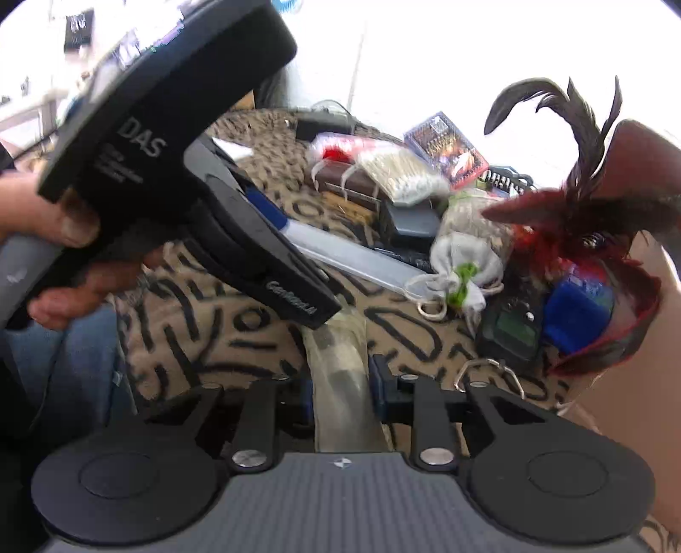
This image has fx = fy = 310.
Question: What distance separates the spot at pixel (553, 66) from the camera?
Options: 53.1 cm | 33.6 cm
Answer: 33.6 cm

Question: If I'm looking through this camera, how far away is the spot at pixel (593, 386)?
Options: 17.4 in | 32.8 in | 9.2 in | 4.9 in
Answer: 4.9 in

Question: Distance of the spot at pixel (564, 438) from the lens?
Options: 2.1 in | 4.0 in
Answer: 2.1 in

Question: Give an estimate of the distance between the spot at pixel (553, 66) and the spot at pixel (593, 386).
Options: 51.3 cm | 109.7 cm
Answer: 51.3 cm

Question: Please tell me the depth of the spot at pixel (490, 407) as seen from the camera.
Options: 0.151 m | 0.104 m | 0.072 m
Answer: 0.072 m

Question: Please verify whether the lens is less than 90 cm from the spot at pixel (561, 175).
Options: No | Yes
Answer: Yes

